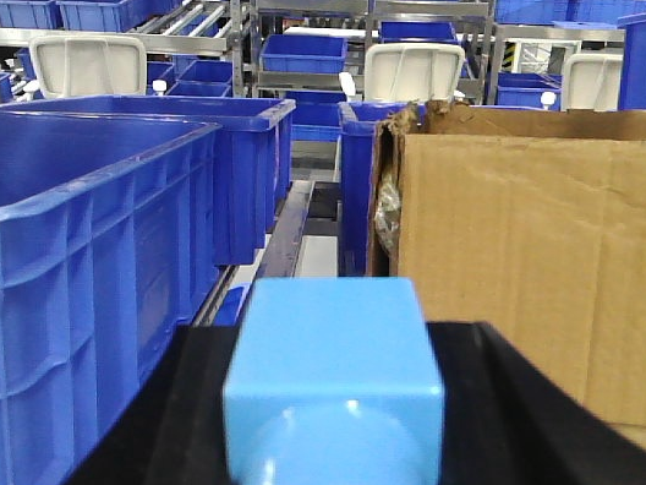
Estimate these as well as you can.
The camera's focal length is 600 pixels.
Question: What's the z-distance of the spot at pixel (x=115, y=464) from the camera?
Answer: 0.080 metres.

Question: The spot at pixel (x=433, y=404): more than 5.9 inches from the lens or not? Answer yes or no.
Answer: No.

